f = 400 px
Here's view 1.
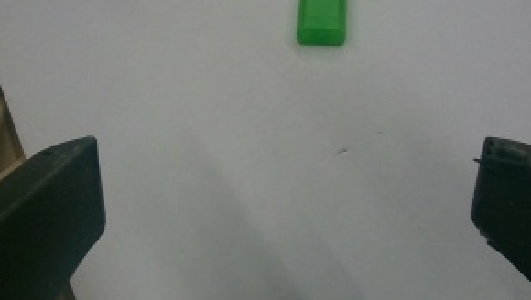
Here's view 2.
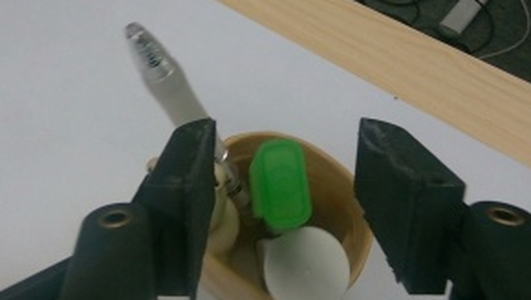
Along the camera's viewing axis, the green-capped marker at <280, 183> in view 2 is twelve centimetres out.
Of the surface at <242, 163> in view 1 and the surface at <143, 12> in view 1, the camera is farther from the surface at <143, 12> in view 1.
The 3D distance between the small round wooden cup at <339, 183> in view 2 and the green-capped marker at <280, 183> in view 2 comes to six centimetres.
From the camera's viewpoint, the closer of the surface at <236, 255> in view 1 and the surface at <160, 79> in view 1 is the surface at <236, 255> in view 1.
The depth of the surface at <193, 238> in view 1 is sixteen centimetres.
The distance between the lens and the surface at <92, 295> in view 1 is fifteen centimetres.
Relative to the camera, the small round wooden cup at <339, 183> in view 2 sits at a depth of eighteen centimetres.
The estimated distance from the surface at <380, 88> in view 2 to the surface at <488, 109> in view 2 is nine centimetres.
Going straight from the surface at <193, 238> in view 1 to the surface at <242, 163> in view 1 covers four centimetres.
